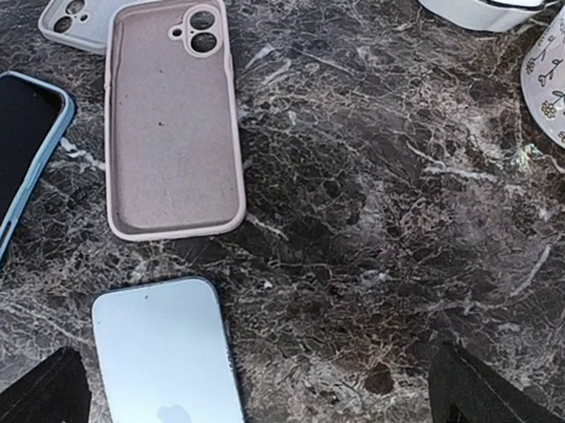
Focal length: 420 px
Bucketing x into two bins where bin 0 is the left half, which does the faint apple-shaped logo fall in, column 1 or column 0? Answer: column 0
Should a rope on the pale phone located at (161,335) be pulled rightwards to centre it in the frame? Answer: yes
